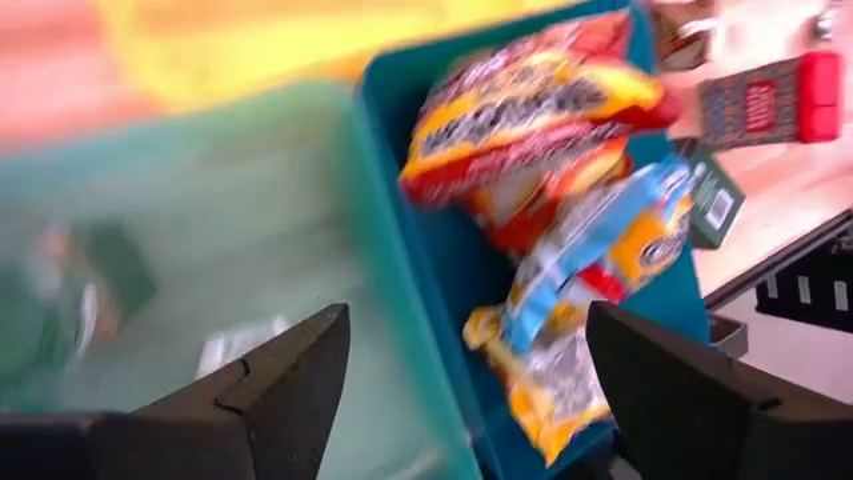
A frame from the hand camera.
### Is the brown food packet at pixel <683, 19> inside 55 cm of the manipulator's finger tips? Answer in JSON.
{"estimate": true}

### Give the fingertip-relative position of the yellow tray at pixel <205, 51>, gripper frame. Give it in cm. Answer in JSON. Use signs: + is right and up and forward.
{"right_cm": -12.8, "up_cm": 7.4, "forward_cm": 14.8}

